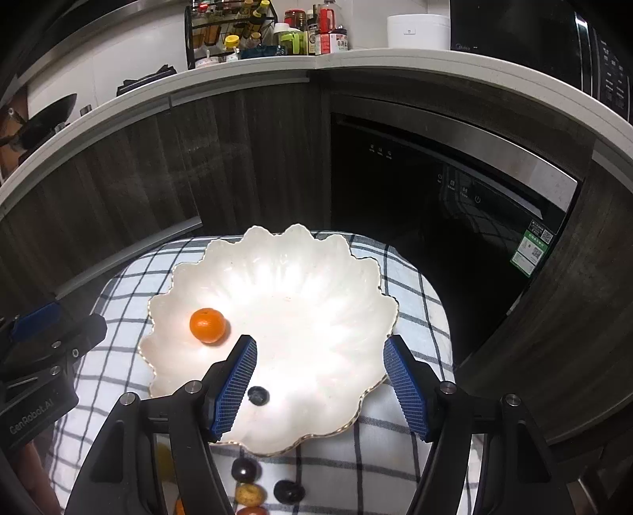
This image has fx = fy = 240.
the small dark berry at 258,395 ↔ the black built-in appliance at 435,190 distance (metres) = 0.43
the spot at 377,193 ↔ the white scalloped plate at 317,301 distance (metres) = 0.36
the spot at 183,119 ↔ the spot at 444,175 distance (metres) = 0.57
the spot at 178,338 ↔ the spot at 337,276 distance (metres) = 0.22
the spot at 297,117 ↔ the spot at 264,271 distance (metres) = 0.47
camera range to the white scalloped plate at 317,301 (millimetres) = 319
